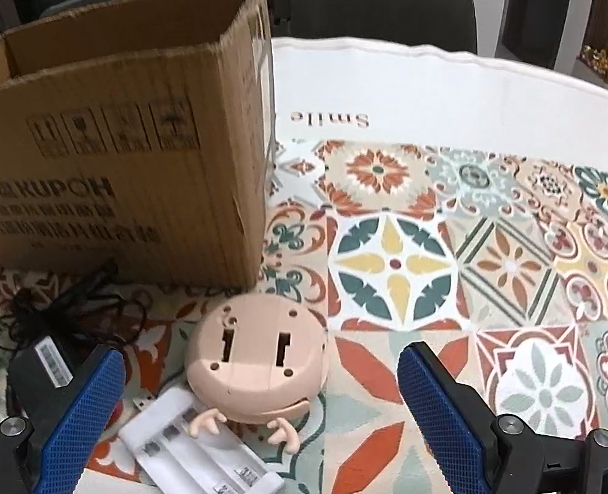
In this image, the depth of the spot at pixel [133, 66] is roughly 11.1 cm.
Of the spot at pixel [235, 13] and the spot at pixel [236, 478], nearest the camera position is the spot at pixel [236, 478].
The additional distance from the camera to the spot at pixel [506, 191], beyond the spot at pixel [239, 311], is 11.5 cm.
